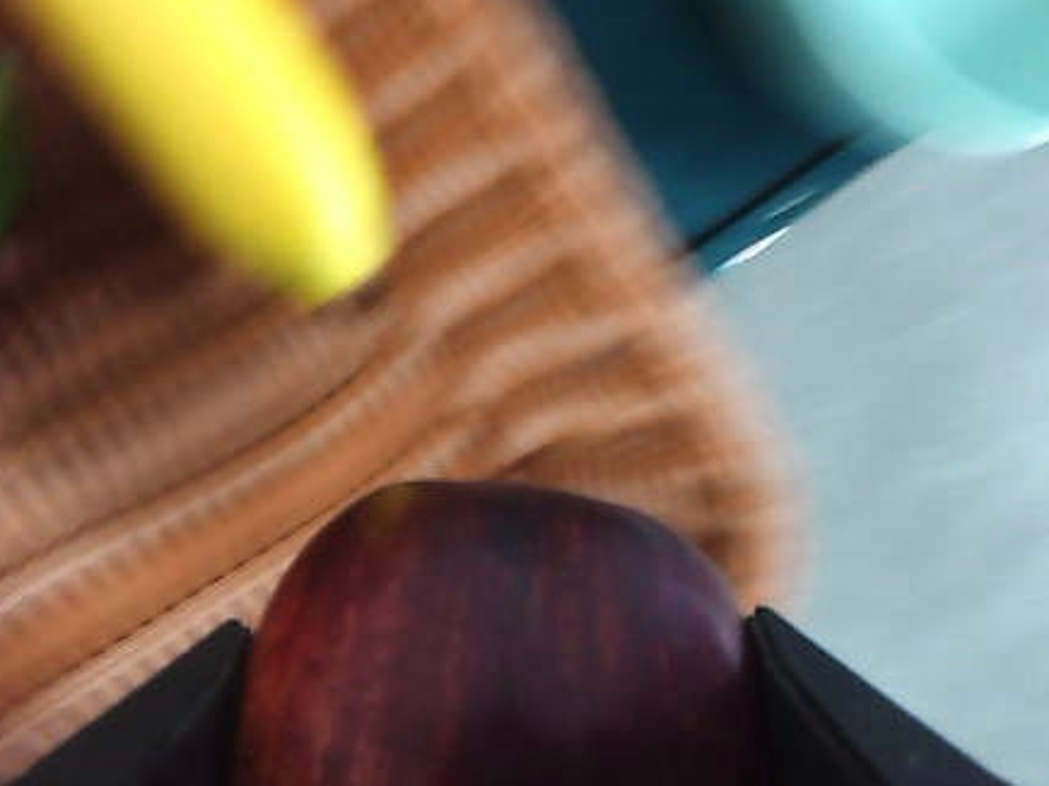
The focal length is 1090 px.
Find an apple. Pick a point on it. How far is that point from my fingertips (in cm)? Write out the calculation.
Where the fingertips would meet: at (512, 647), depth ≈ 12.3 cm
Apple: at (502, 763), depth ≈ 8.8 cm
Ahead = object depth − fingertip depth = 8.8 − 12.3 = -3.5 cm
Right of the fingertips ≈ -0.1 cm
Down from the fingertips ≈ 0.1 cm
Distance = √(ahead² + right² + down²) = √((-3.5)² + (-0.1)² + 0.1²) = 3.5 cm
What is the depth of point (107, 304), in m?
0.225
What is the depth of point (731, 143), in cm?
29.8
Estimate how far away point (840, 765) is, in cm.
9.0
